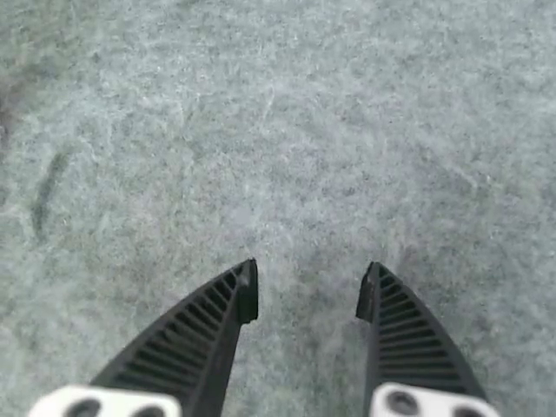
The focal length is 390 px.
| how much farther the spot at <416, 88> is than the spot at <506, 317> | 0.049 m |
| depth to the spot at <103, 68> | 0.223 m |
| camera-to-spot at <106, 130> distance | 0.205 m |
